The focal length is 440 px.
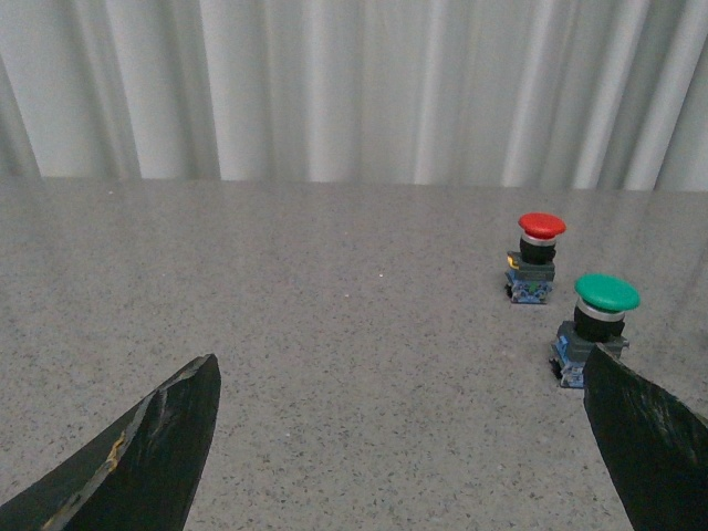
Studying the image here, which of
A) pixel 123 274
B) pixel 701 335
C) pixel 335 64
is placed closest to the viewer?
pixel 701 335

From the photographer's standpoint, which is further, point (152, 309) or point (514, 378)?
point (152, 309)

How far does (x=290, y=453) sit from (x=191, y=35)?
0.608 m

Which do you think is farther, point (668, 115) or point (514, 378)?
point (668, 115)

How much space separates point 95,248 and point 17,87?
0.348 meters

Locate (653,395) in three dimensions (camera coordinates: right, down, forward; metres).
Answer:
(0.056, 0.023, 0.081)

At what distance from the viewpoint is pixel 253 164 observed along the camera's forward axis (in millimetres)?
698

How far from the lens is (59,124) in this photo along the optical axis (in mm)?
676

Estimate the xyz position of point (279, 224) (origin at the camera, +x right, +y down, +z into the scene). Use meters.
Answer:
(-0.093, -0.060, 0.554)

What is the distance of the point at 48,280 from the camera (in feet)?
1.404

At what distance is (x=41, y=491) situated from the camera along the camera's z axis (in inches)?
2.40

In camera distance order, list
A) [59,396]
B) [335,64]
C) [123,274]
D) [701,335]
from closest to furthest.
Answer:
[59,396] < [701,335] < [123,274] < [335,64]

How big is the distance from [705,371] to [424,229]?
0.307 metres

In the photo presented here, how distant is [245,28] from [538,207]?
1.577 ft

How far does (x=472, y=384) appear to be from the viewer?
1.011ft

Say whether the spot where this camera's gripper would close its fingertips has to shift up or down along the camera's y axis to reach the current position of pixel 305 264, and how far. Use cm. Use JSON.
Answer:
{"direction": "up", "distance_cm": 2.9}

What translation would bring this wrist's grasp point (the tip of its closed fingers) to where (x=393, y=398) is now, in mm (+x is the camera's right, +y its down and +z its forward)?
(18, 63, 194)

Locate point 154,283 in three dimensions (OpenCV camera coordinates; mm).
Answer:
(-192, 11, 424)

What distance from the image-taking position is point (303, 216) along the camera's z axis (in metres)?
0.578

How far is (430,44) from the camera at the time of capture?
601 millimetres

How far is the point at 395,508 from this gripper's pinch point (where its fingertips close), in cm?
16.2

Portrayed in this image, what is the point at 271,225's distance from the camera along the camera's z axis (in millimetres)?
550

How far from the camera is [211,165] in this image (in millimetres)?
717

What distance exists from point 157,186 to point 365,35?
38.5 cm

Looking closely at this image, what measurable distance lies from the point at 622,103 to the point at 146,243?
678 millimetres

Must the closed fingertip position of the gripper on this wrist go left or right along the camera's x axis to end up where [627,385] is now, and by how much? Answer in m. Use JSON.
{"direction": "right", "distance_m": 0.044}

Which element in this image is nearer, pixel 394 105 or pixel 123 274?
pixel 123 274
